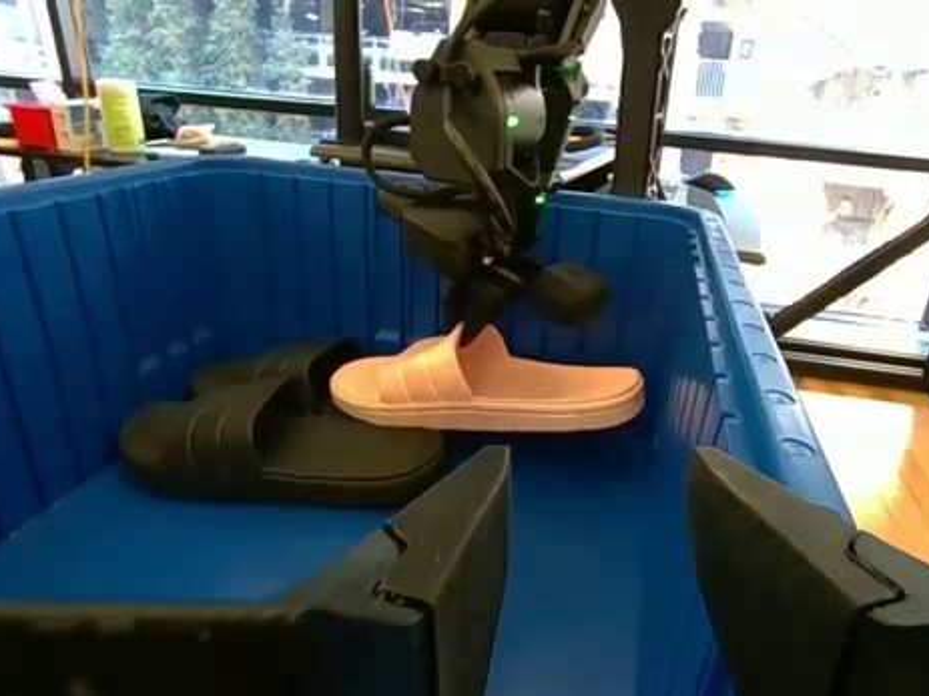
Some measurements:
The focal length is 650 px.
To centre the black slide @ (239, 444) in a zoomed-in view, which direction should the view window pan, right or left? Answer: left
If the black slide had to be moved to sit on the centre marker, should it go right or left? Answer: right
